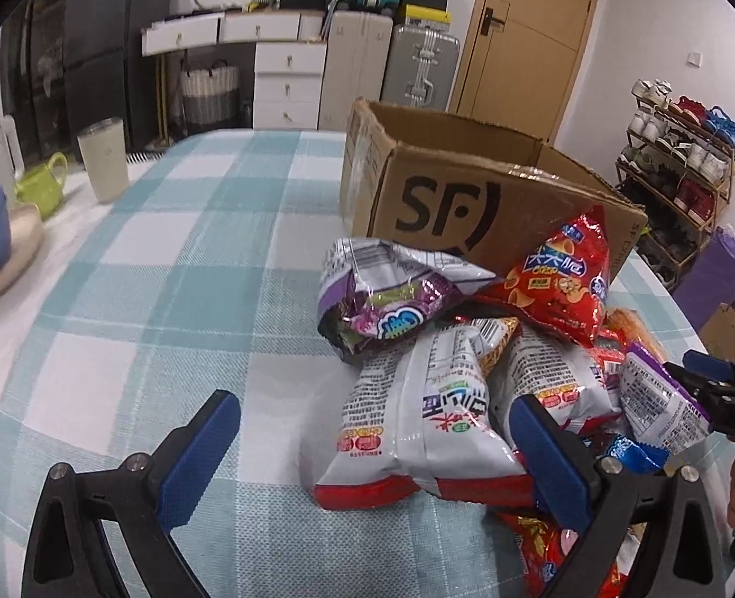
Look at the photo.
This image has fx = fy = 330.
The open cardboard box at 435,206 nearer to the lens than point 137,229? Yes or no?
yes
The purple bag at 383,301 and the checked tablecloth at 172,296: which is further from the camera?
the checked tablecloth
How far from the camera would you say the red chips bag at 562,285 is? (in inches)
about 7.2 in
Quick check: how far is point 579,211 from point 137,229? (in inches)
about 16.7 in
is point 434,538 further away than 10 in from cam
Yes or no?
no
Find the real distance, not the image one, between the red chips bag at 562,285 and the checked tablecloth at 172,296. (in inches)
about 11.5 in
